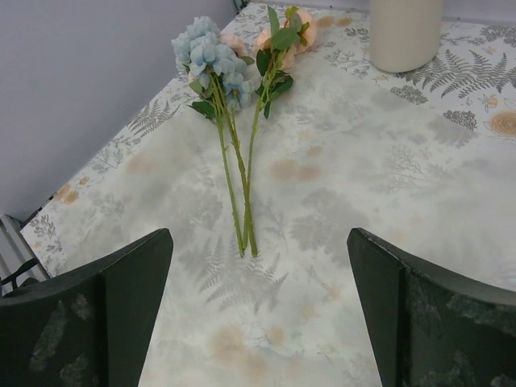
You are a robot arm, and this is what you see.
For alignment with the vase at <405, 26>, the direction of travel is right.
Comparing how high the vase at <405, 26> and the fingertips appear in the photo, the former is higher.
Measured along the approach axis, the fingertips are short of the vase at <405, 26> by 0.36 meters.
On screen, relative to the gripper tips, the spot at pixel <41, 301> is lower.
